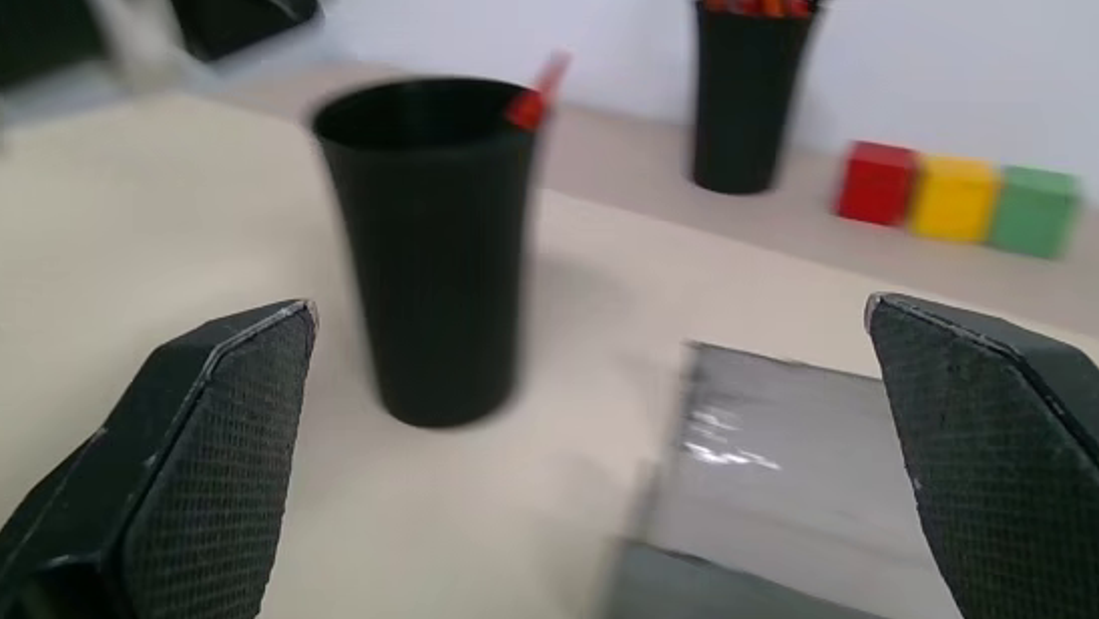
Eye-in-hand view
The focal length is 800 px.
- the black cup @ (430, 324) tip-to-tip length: 127 mm
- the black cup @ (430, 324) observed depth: 270 mm
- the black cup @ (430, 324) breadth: 59 mm
